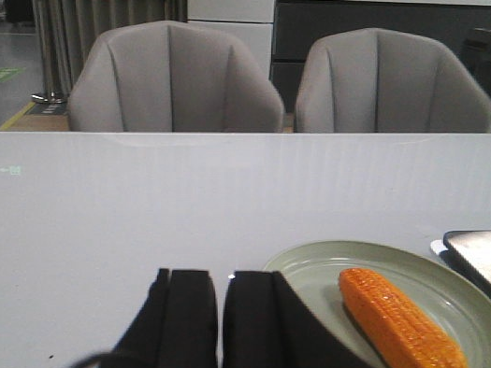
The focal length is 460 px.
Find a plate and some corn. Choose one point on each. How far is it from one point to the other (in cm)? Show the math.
Plate: pixel (450, 300), depth ≈ 40.9 cm
Corn: pixel (421, 354), depth ≈ 31.0 cm
Offset in the image plane ≈ 7.0 cm
Depth offset = 40.9 - 31.0 = 9.9 cm
Straight-line distance = √(offset in the image plane² + depth offset²) = √(7.0² + 9.9²) = 12.1 cm
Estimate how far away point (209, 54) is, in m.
1.110
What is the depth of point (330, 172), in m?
0.725
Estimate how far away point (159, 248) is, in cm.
50.5
